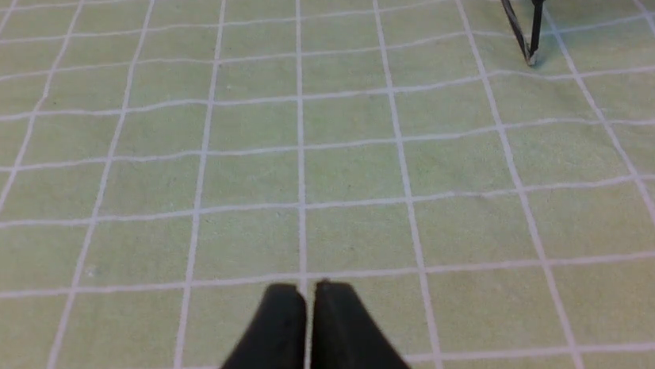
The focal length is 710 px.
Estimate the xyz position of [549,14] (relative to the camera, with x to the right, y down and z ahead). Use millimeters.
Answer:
(126, -97, 413)

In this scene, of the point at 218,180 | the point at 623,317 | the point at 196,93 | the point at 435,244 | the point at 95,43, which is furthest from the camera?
the point at 95,43

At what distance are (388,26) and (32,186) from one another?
8.44 inches

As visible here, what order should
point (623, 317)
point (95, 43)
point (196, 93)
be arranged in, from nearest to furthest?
point (623, 317) → point (196, 93) → point (95, 43)

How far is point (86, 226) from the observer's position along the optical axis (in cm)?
31.8

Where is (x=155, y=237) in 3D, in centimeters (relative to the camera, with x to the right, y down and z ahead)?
(-7.5, 2.3, 31.1)

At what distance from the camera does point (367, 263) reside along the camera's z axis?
11.59 inches

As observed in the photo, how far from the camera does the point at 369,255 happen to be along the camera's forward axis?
29.8 cm

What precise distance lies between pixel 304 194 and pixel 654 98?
0.586 ft

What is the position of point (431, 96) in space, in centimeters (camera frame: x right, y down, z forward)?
(5.3, -4.5, 36.8)

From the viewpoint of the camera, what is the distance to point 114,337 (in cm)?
27.6

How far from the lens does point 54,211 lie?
326 millimetres

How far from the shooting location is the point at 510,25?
0.408 meters

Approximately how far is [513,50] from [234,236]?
18.8cm

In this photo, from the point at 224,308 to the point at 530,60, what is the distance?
21.0cm

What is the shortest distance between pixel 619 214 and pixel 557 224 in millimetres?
26

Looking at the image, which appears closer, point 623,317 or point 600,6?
point 623,317

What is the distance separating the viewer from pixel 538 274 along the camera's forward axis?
28.6cm

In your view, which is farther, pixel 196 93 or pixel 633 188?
pixel 196 93

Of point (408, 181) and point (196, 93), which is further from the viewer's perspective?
point (196, 93)

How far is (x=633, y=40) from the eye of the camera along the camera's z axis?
1.280ft

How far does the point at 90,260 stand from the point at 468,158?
0.175 m

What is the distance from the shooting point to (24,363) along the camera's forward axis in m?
0.269
